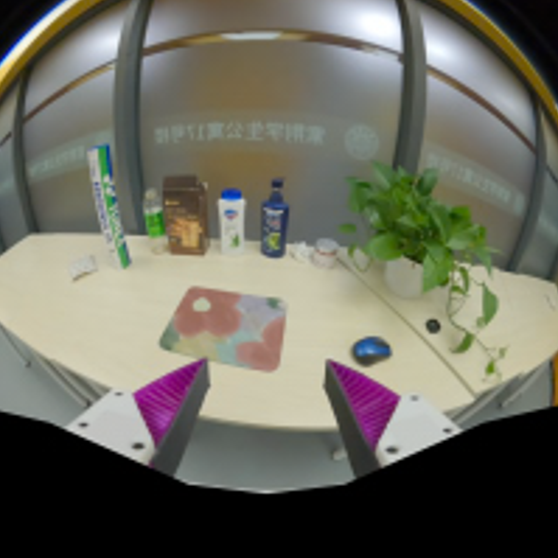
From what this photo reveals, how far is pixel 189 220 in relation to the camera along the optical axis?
665 millimetres

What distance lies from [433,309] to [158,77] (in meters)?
1.174

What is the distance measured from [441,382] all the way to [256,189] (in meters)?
0.816

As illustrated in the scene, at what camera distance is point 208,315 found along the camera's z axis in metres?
0.547

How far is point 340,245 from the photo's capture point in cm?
94.9

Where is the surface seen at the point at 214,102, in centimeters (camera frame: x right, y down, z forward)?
(-20.4, -57.7, 62.7)

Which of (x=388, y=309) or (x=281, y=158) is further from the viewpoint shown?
(x=281, y=158)

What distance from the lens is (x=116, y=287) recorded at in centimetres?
59.2

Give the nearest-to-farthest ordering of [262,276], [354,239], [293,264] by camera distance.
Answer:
[262,276] < [293,264] < [354,239]

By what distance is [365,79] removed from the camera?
556mm

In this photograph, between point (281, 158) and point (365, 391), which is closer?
point (365, 391)

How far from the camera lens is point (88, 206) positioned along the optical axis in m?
0.831

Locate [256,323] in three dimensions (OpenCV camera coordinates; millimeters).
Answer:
(-49, 100, 540)

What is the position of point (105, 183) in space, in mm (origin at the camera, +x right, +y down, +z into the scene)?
(-455, -249, 488)

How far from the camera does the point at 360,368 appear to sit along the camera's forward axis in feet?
1.519

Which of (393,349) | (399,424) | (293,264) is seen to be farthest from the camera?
(293,264)

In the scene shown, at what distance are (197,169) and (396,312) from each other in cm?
78.9

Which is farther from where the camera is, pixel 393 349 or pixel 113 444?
pixel 393 349

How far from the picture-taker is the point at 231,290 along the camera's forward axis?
628 mm

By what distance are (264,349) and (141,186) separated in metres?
0.774

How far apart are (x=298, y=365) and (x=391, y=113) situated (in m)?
0.818

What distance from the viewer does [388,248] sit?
51.0 cm

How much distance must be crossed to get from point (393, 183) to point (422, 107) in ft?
1.155
